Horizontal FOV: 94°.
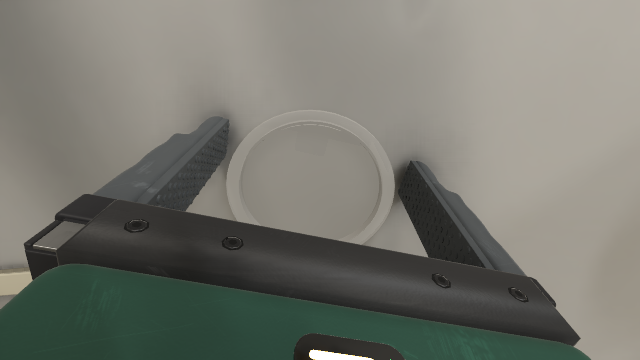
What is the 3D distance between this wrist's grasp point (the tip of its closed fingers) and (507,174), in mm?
125

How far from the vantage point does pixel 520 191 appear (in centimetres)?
20.3

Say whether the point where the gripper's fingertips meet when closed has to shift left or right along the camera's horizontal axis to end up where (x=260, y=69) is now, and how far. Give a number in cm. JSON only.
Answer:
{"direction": "left", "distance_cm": 3.2}

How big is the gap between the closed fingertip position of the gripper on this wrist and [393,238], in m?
0.086

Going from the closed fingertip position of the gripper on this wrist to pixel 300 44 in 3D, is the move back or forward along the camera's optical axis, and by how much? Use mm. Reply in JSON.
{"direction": "back", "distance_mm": 24}

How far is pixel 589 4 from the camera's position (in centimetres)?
15.4

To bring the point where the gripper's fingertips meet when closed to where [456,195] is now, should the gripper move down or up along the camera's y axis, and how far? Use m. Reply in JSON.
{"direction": "down", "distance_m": 0.021}

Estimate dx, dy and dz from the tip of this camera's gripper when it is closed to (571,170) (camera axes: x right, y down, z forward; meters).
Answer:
(0.165, 0.007, 0.010)

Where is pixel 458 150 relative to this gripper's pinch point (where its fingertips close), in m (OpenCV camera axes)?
(0.088, -0.005, 0.004)

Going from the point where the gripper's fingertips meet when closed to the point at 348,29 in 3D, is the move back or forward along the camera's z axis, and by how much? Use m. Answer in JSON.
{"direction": "back", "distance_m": 0.027}

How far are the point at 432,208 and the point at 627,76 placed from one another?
0.142 metres

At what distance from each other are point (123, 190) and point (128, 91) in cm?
10.9

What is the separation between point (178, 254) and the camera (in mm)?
61

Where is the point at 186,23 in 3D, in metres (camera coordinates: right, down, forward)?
(-0.070, -0.082, 0.157)

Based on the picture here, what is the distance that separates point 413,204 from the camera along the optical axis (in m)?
0.168

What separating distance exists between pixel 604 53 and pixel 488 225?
0.390 feet

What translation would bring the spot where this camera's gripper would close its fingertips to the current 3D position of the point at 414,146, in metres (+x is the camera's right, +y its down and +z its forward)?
(0.060, -0.007, 0.003)

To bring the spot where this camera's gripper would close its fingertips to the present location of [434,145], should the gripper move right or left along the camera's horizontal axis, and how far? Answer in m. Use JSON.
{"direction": "right", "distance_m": 0.072}

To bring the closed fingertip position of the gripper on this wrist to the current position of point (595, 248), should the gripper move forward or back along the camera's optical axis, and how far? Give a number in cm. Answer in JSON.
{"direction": "forward", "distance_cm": 3.9}

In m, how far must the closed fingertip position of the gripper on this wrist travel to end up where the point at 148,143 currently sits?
0.106
